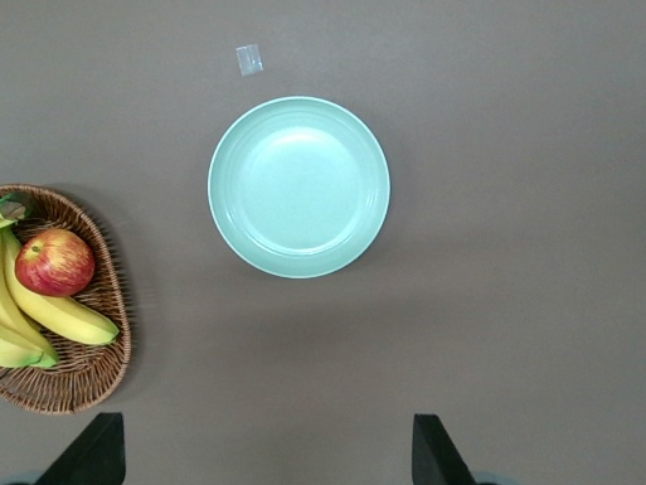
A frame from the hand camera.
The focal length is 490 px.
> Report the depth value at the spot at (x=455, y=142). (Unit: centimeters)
approx. 54.1 cm
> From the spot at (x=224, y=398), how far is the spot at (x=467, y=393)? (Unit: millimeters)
approx. 297 mm
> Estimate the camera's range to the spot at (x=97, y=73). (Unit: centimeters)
approx. 52.7 cm
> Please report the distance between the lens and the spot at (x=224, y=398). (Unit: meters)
approx. 0.601 m
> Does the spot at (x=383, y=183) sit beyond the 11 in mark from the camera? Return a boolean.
true
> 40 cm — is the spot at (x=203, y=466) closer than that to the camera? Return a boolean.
false
